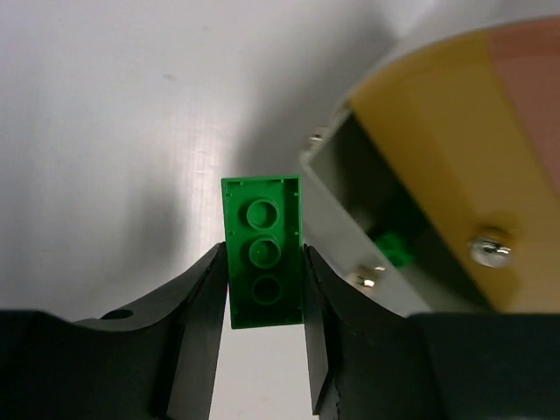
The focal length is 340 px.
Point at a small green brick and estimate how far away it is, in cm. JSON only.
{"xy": [261, 206], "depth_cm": 13.5}
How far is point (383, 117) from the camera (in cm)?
18.5
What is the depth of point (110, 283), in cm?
23.3
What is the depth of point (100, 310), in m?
0.23
